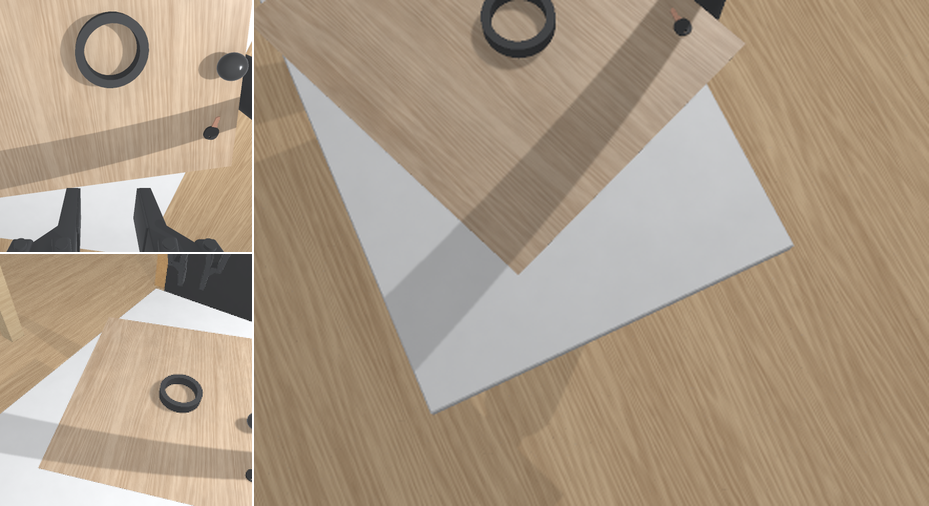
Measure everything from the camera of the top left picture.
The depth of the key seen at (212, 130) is 18.3 inches.
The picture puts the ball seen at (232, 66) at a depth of 14.9 inches.
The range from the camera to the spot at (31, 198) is 19.1 inches.
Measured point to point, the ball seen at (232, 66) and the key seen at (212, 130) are 4.8 inches apart.
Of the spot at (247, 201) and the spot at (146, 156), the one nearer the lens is the spot at (146, 156).
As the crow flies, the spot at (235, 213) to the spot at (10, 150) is 76.1 inches.
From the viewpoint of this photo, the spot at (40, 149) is 17.2 inches away.
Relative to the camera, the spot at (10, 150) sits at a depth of 16.9 inches.
